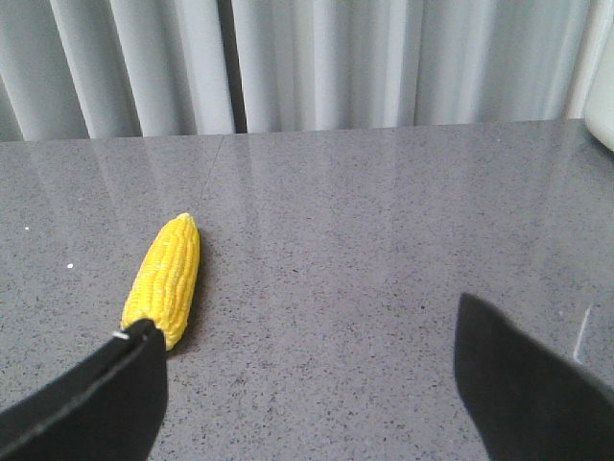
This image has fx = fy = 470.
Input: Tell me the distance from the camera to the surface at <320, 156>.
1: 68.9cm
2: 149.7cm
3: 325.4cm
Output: 1
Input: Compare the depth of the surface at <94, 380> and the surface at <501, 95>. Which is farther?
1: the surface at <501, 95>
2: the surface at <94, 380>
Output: 1
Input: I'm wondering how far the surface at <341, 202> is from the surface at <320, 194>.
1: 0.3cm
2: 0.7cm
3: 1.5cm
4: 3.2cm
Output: 4
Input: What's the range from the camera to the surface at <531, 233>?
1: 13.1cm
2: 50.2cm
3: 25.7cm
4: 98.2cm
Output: 2
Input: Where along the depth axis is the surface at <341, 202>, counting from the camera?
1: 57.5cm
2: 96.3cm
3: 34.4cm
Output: 1
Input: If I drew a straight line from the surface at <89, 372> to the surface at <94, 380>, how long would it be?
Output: 0.3cm.
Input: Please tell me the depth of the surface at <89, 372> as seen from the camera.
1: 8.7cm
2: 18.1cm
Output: 1
